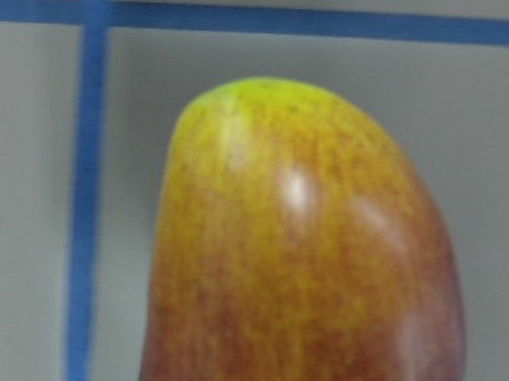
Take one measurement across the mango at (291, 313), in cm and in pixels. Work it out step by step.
Physical size ≈ 6.5 cm
Opposite edges: (149, 298), (463, 332)
Size in the image = √((463 − 149)² + (332 − 298)²) = 316 px
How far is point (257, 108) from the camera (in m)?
0.13
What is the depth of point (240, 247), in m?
0.12
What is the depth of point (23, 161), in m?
0.23
